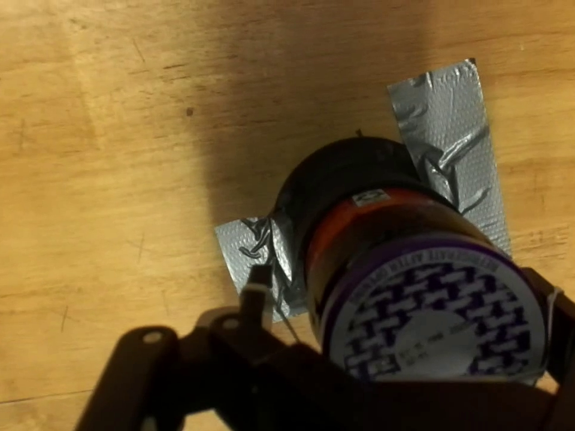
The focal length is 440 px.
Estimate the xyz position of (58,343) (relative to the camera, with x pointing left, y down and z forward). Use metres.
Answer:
(0.143, 0.080, 0.283)

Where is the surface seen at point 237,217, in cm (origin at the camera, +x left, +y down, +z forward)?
(2.9, 0.1, 25.7)

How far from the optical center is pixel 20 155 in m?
0.248

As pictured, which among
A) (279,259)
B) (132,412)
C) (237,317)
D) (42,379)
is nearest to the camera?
(132,412)

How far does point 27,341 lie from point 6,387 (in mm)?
39

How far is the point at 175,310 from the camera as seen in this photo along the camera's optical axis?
0.903 ft

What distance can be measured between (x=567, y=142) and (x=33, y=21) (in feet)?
0.951

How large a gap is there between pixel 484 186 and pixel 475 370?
0.148m

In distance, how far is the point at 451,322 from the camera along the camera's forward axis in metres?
0.124

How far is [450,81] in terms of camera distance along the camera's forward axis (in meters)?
0.231

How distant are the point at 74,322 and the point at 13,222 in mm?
70

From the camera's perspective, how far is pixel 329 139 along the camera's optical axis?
24.2 centimetres

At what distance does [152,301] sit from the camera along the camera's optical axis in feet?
0.897

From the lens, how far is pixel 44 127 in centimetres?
24.3

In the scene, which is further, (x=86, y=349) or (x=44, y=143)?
(x=86, y=349)

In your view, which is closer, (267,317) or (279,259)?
(267,317)

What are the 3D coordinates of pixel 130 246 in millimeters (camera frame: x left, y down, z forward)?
(92, 18, 263)

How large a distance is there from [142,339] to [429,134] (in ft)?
0.622

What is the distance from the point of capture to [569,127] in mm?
238

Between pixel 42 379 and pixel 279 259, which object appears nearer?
pixel 279 259

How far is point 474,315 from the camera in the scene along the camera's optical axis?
0.404 feet

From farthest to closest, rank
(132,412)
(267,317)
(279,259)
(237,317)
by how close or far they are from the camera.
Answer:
1. (279,259)
2. (267,317)
3. (237,317)
4. (132,412)

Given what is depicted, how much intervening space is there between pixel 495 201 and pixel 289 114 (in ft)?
0.421
